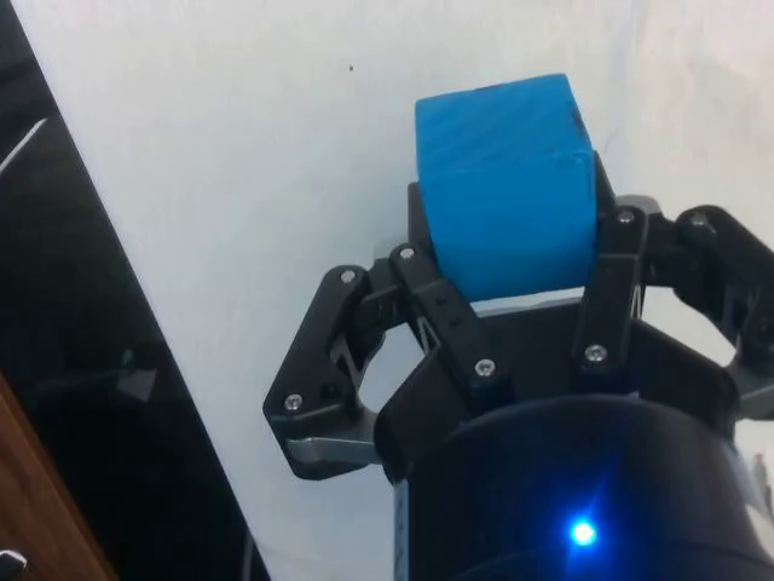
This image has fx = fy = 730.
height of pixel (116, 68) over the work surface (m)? 0.000 m.
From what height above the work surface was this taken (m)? 0.373 m.
